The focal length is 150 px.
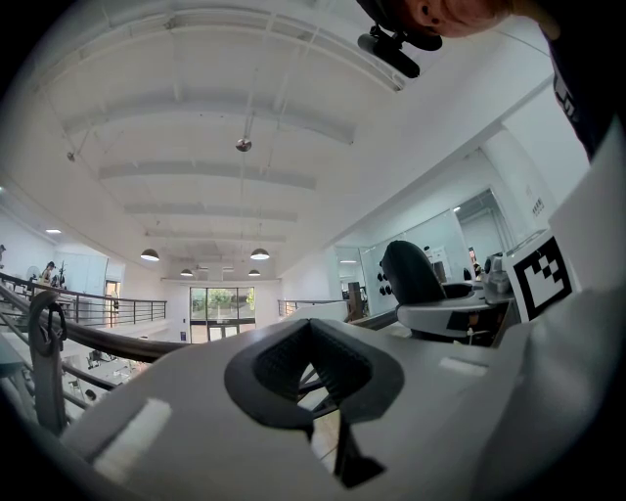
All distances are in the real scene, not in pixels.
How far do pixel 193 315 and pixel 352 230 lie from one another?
8518 mm

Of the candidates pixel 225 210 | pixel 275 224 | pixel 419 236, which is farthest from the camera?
pixel 275 224

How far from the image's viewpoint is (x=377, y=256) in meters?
4.411

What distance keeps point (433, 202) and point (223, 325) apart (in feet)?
30.988

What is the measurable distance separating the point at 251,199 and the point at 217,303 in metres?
5.803

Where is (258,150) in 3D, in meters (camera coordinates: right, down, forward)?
(-0.994, -1.921, 2.495)

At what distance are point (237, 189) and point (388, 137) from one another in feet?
11.289

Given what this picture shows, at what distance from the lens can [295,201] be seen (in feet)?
13.886

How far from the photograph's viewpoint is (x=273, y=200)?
4063mm

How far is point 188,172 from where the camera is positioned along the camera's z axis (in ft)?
8.025

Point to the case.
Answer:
(412,274)

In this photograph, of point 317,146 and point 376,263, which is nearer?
point 317,146

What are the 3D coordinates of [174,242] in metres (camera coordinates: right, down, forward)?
(-5.428, -0.234, 4.706)

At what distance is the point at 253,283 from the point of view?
6816 millimetres

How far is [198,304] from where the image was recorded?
6.278m

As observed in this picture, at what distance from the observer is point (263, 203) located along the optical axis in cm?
412.0

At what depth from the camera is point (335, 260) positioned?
4.011 metres

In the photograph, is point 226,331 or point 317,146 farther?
point 226,331
